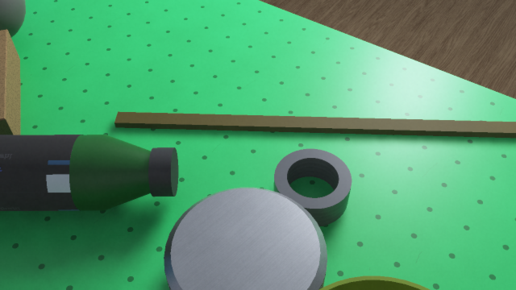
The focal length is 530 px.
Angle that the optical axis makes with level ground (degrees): 47°
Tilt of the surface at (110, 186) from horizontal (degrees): 66°
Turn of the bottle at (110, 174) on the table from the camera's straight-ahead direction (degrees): 90°
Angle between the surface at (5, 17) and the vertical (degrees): 1°
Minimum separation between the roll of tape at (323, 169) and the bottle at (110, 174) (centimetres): 6.1 centimeters
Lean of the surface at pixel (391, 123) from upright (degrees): 90°
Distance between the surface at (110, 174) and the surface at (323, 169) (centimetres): 13.3 centimeters
